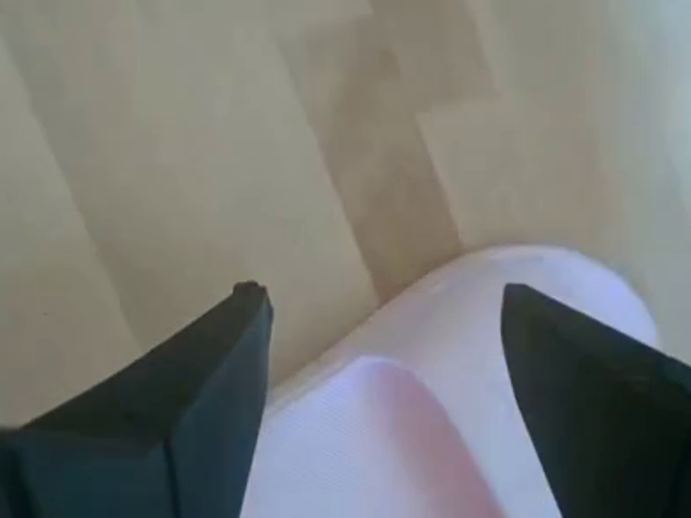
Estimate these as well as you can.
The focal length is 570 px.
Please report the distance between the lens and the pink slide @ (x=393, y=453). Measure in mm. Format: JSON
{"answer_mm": 243}
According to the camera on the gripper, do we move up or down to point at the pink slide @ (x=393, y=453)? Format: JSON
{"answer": "down"}
